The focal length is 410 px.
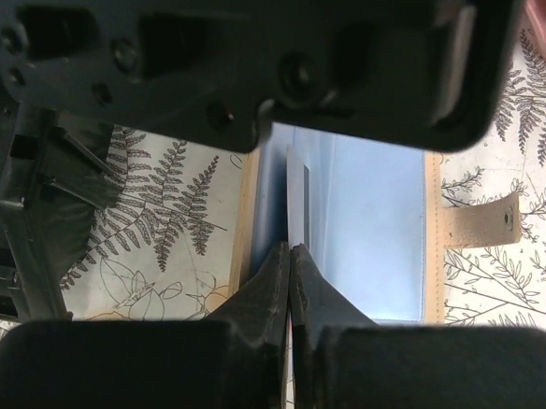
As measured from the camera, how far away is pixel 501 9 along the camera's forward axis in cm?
3.5

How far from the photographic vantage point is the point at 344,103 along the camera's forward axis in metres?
0.037

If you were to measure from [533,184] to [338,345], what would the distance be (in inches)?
8.95

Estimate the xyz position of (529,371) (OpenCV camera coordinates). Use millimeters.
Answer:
(20, 13, 30)

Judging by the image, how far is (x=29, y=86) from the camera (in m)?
0.063

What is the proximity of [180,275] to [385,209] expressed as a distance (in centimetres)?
10.5

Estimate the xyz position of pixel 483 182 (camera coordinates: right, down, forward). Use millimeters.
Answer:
(113, -12, 210)

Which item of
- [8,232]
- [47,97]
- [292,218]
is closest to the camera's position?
[47,97]

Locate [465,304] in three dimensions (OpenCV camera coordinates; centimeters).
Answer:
(9.7, 5.1, 19.8)

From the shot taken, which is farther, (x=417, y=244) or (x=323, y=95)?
(x=417, y=244)

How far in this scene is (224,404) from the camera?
33 millimetres

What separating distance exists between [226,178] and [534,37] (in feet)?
0.647

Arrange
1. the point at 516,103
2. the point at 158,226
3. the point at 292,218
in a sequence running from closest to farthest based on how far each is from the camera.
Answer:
the point at 292,218, the point at 158,226, the point at 516,103

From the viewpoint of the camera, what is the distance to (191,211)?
0.197 m

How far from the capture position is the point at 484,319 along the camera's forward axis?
19.7 centimetres

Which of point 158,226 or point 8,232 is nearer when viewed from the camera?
point 8,232

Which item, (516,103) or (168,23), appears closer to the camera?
(168,23)

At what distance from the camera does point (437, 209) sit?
20.5 cm

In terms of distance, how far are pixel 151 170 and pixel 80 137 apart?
0.040m

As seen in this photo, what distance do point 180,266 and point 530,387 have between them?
175 millimetres

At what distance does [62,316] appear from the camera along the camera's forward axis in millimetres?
153

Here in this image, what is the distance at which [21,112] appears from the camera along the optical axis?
122mm
